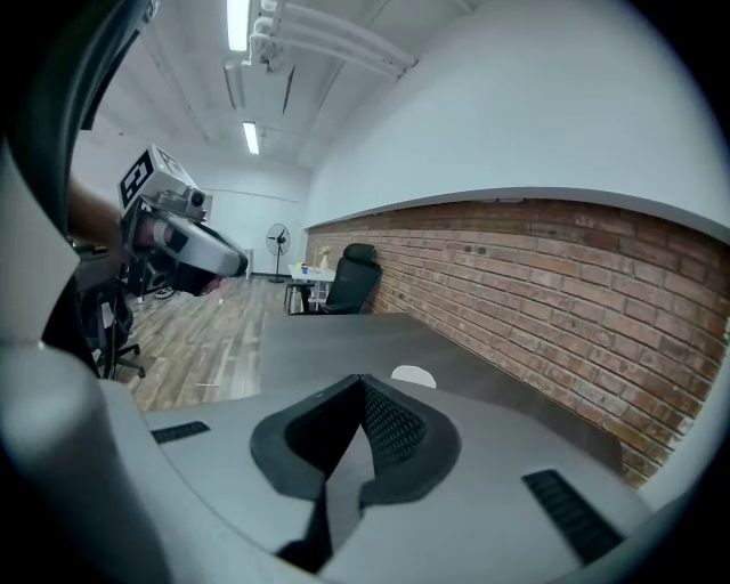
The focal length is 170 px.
**Depth estimate for the surface at (303, 275), please.
[1] 164.3 cm
[2] 83.8 cm**
1

**How far away from the viewer does the surface at (391, 204) sit?
[1] 194.5 cm
[2] 100.5 cm**
2

**Depth reading at the surface at (483, 197)?
[1] 13.5 cm
[2] 22.0 cm
[3] 58.1 cm
[4] 35.8 cm**
3

**Estimate depth: the surface at (282, 266).
[1] 392.9 cm
[2] 687.8 cm
[3] 224.4 cm**
1

